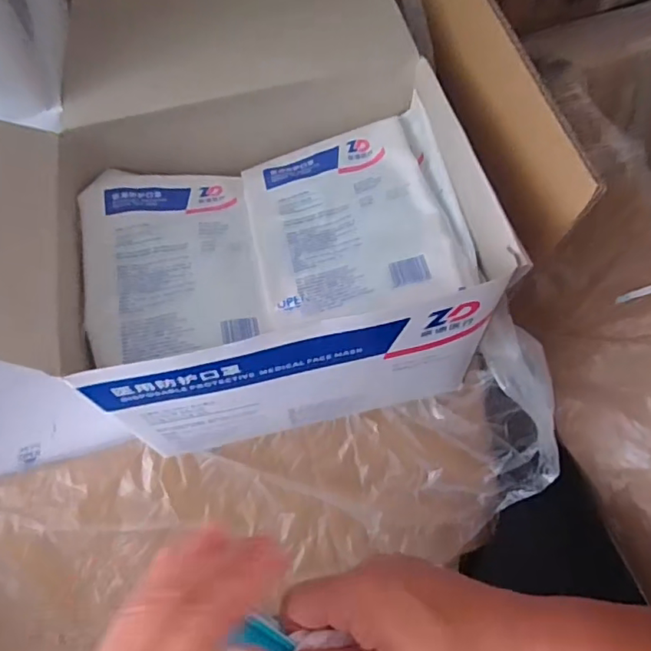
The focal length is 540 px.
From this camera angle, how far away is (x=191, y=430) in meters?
0.39

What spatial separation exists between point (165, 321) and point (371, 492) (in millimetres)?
248

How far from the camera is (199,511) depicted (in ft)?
1.53

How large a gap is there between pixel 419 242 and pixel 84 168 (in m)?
0.24

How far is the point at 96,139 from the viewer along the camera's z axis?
1.272 ft

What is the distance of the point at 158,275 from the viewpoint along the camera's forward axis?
0.37m

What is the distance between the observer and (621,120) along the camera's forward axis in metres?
0.68

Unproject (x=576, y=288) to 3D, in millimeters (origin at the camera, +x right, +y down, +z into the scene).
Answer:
(261, -39, 568)

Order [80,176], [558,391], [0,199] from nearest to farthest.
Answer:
[0,199] < [80,176] < [558,391]

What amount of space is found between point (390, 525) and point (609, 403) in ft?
0.81

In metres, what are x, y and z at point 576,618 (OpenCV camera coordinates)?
(0.107, 0.125, 0.233)

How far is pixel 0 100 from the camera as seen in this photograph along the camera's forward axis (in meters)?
0.37

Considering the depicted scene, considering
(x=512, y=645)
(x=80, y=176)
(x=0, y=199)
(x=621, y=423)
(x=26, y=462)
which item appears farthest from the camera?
(x=621, y=423)

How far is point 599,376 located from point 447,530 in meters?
0.21

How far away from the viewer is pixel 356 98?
16.97 inches

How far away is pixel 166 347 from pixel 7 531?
0.24 metres

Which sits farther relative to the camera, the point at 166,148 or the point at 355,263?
the point at 166,148

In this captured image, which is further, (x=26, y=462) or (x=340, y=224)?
(x=26, y=462)

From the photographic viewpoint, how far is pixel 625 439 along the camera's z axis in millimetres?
529

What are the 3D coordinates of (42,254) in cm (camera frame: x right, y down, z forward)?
(-16.7, -4.2, 32.1)

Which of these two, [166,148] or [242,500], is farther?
[242,500]

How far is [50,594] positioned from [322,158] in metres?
0.43

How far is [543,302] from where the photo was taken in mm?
597
